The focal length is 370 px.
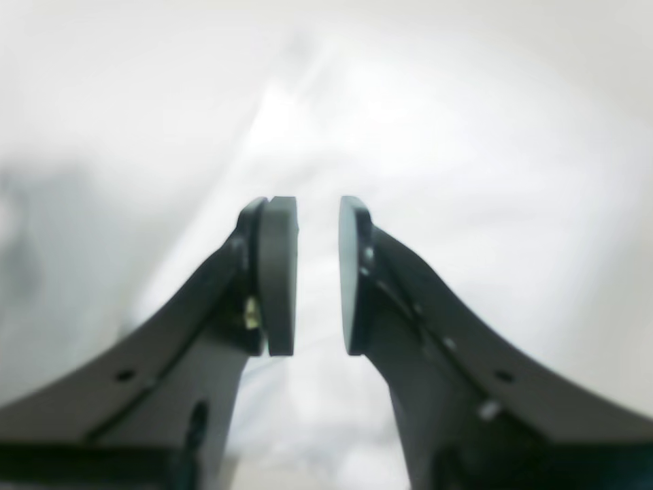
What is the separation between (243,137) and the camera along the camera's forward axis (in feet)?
0.79

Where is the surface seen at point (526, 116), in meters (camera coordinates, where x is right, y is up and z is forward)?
(0.141, 0.091, 0.258)

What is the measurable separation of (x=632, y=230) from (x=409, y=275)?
0.878ft

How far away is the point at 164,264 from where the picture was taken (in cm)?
23.0

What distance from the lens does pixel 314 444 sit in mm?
229

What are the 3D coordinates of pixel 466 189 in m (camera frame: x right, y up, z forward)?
(0.095, 0.038, 0.250)

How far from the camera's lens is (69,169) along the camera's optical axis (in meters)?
0.23

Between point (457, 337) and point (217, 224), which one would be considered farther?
point (217, 224)

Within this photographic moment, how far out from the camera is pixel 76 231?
0.750 ft

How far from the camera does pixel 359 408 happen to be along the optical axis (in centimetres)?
23.4

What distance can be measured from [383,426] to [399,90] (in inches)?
8.71

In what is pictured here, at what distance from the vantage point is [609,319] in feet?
0.83

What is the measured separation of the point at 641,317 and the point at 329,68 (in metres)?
0.28

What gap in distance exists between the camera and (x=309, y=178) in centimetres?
24.2

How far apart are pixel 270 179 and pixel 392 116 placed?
0.304 ft

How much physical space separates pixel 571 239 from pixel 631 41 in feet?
0.55

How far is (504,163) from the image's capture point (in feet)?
0.83

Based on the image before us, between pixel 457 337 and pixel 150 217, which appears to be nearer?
pixel 457 337

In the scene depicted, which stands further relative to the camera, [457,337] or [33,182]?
[33,182]

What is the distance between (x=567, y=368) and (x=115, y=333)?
0.29m

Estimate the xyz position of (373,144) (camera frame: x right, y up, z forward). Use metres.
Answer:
(0.031, 0.067, 0.248)
